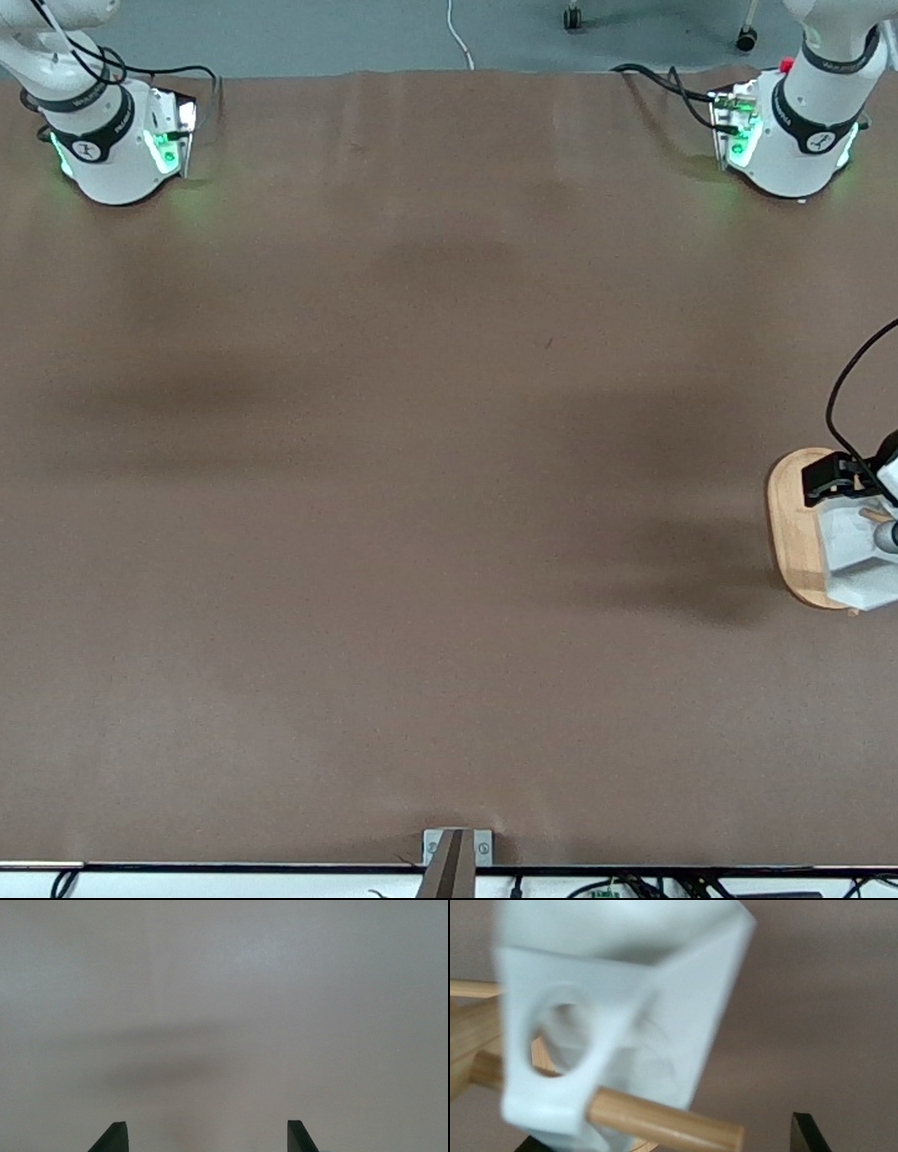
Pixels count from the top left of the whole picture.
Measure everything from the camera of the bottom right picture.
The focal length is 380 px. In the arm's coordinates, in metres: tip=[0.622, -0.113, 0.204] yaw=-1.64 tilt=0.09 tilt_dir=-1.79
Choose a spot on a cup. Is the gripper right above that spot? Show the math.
Cup: at (619, 999)
Spot straight below the gripper: (675, 1036)
Error right in the picture: about -0.017 m
Error up in the picture: about 0.066 m
Picture right, in the arm's axes = (cos(yaw), sin(yaw)) = (cos(-1.64), sin(-1.64)) = (-0.069, -0.998)
Picture up, in the arm's axes = (-sin(yaw), cos(yaw)) = (0.998, -0.069)
Move = error right * picture right + error up * picture up = -0.017 * (-0.069, -0.998) + 0.066 * (0.998, -0.069) = (0.067, 0.012) m
Target = tip + move = (0.622, -0.113) + (0.067, 0.012) = (0.689, -0.101) m
Distance to move = sqrt(0.067^2 + 0.012^2) = 0.068 m
Lined up (within 0.02 m)? 0.068 >= 0.02, so no
